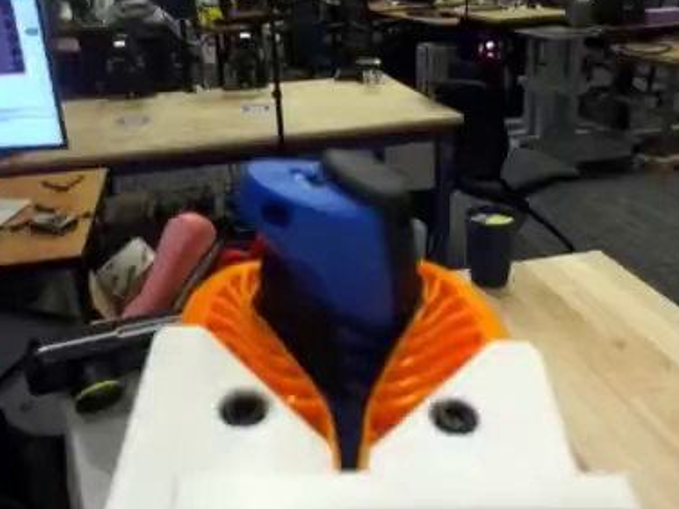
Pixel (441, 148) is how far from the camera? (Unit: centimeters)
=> The camera is 236.1 cm from pixel (441, 148).
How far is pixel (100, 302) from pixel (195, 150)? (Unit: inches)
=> Looks like 44.1 in.
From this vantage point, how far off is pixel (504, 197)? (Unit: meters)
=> About 2.750 m.
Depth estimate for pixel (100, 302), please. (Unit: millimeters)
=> Roughly 1184 mm from the viewpoint.
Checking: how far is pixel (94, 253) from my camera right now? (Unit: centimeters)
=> 158.2 cm or so.
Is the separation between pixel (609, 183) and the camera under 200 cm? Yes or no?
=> No
